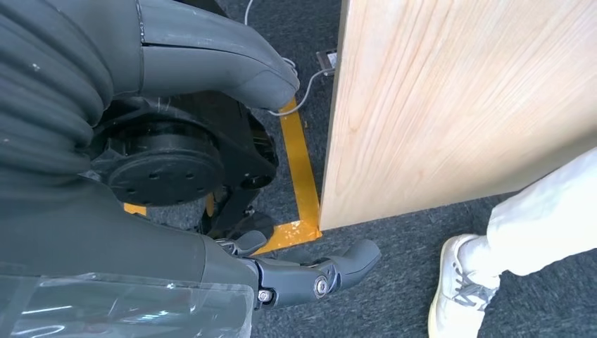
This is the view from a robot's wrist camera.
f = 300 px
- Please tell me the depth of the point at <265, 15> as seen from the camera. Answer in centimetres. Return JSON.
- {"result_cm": 106.0}
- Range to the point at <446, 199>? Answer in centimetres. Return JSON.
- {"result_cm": 74.3}
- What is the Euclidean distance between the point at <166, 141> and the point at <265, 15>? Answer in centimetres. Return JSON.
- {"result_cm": 95.3}
